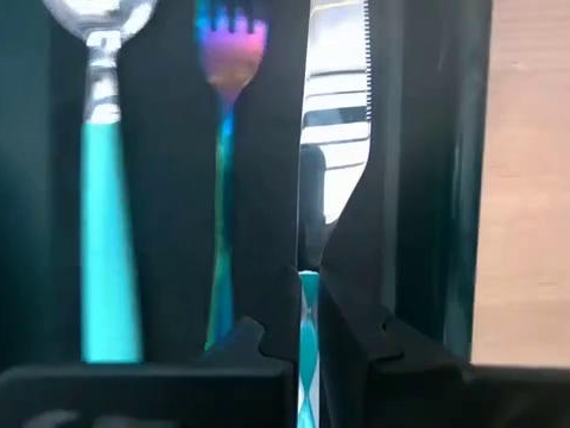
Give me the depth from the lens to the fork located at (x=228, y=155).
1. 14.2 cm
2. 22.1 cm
1
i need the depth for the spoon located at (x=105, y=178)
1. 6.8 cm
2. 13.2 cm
2
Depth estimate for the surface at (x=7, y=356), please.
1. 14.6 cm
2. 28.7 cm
1
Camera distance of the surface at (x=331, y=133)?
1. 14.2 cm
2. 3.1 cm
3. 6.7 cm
1
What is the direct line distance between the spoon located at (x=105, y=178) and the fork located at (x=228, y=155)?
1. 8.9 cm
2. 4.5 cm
2
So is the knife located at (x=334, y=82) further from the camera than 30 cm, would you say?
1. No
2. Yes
1
